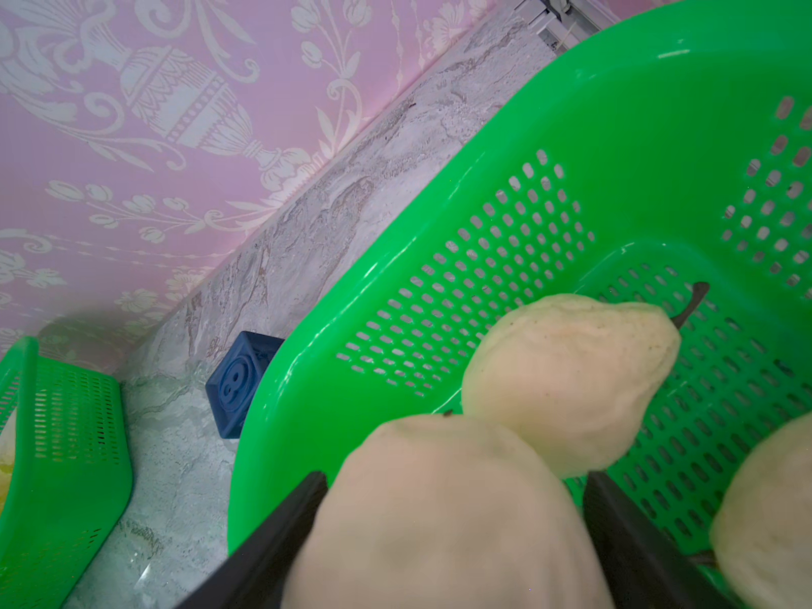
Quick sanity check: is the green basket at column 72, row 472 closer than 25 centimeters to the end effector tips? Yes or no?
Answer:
No.
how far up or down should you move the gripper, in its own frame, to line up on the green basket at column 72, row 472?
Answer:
Down by 19.9 centimeters.
